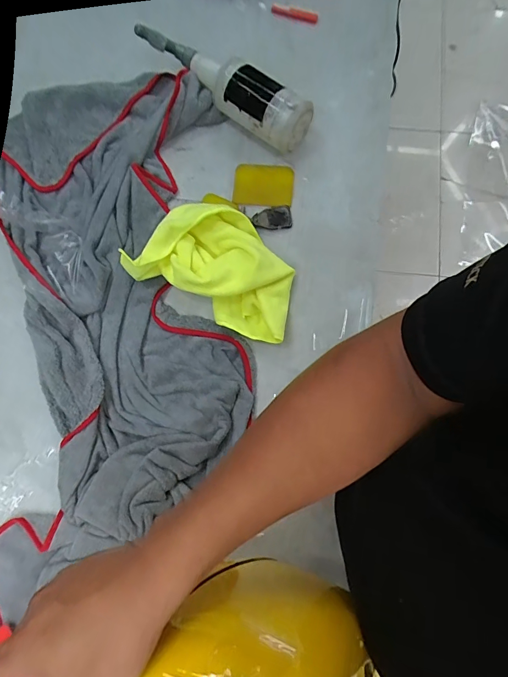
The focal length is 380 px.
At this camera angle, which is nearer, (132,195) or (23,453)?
(23,453)

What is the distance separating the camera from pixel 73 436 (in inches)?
22.24

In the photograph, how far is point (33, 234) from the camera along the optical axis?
643mm

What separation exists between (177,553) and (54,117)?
2.555 feet

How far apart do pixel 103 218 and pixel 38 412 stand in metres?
0.333

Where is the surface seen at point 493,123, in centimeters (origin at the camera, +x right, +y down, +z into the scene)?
(89.5, -80.5, 142.7)

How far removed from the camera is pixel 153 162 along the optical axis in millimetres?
681

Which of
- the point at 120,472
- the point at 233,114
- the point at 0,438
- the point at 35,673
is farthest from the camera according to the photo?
the point at 233,114

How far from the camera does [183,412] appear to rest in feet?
1.916

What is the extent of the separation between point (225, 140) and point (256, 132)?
0.230ft

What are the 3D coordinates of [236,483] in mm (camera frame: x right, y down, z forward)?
(-12, 95, 251)

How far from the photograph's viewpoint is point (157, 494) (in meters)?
0.534

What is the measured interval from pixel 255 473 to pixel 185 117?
2.216 feet

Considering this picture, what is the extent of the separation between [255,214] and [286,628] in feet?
1.839

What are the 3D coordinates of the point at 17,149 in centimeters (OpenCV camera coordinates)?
(-42.9, -34.4, 69.2)

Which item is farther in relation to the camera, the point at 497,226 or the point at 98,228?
the point at 497,226

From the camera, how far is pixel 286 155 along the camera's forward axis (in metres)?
0.663

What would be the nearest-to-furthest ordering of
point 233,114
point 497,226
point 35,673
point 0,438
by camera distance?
point 35,673 → point 0,438 → point 233,114 → point 497,226

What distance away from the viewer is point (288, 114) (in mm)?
616

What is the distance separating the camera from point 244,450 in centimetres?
26.5

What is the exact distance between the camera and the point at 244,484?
250mm

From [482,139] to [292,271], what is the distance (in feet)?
4.313

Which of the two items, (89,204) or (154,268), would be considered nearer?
(154,268)
